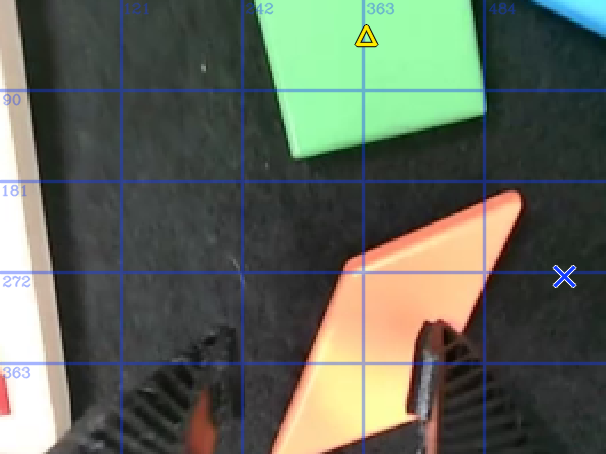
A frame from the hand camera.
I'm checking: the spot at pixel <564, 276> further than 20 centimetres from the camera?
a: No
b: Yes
a
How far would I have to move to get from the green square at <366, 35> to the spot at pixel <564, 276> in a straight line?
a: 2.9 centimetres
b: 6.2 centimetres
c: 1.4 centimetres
b
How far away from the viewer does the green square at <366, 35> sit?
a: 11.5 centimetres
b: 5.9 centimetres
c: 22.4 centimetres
a
